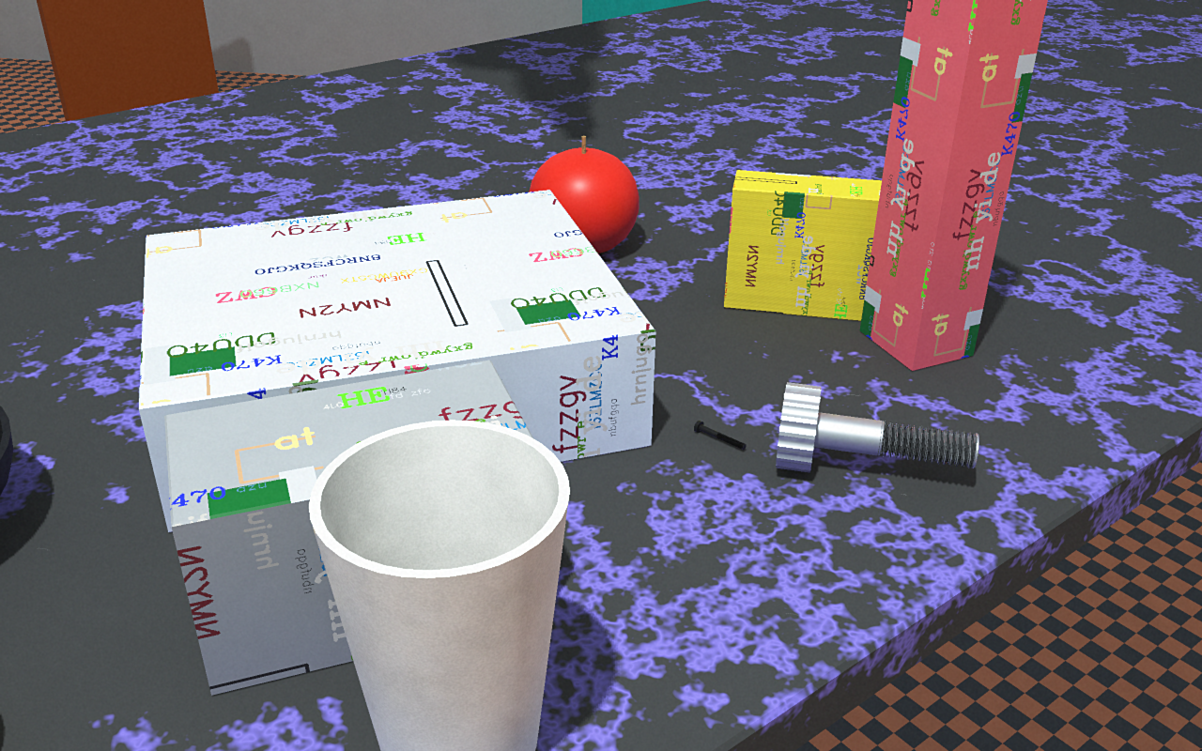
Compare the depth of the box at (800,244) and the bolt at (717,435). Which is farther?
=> box
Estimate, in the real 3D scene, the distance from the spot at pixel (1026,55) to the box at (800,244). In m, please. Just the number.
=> 0.150
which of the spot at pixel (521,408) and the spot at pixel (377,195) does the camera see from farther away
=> spot at pixel (377,195)
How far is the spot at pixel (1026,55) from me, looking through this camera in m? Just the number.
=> 0.510
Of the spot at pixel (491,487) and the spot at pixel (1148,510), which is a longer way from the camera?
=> spot at pixel (1148,510)
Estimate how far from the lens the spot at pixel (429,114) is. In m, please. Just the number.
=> 0.920
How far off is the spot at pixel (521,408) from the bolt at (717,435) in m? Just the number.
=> 0.096
